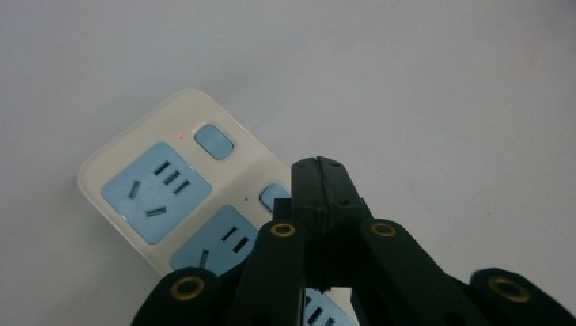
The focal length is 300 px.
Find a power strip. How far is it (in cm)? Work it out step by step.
Position in the image: (185, 181)
Edges: (131, 244), (245, 129)
Apparent span = √((245 − 131)² + (244 − 129)²) = 162 px
True span ≈ 6.9 cm
Distance = focal length × true span ÷ apparent span = 300 × 6.9 ÷ 162 = 12.8 cm
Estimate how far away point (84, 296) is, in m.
0.135
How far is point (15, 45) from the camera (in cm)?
16.8
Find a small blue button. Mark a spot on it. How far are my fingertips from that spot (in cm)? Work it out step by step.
Where the fingertips would meet: at (313, 182), depth ≈ 11.4 cm
Small blue button: at (211, 139), depth ≈ 13.8 cm
Forward = object depth − fingertip depth = 13.8 − 11.4 = 2.4 cm
Right of the fingertips ≈ -4.5 cm
Down from the fingertips ≈ -1.9 cm
Straight-line distance = √(forward² + right² + down²) = √(2.4² + (-4.5)² + (-1.9)²) = 5.4 cm
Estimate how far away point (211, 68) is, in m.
0.184
